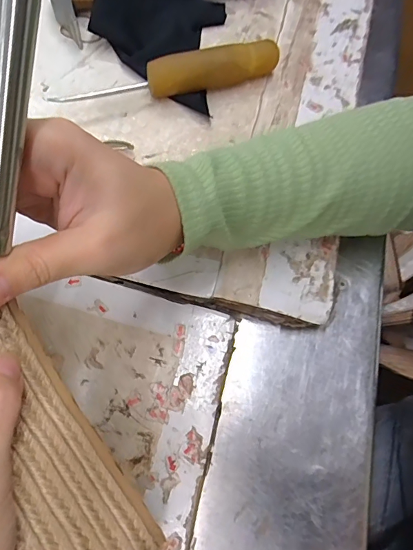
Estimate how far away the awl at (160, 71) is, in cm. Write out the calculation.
Edge pixels: (47, 98), (278, 59)
Real span ≈ 18.3 cm
Apparent span = √((278 - 47)² + (98 - 59)²) = 234 px
Focal length ≈ 400 px
Distance from the camera = focal length · real span / apparent span = 400 · 18.3 / 234 = 31.3 cm
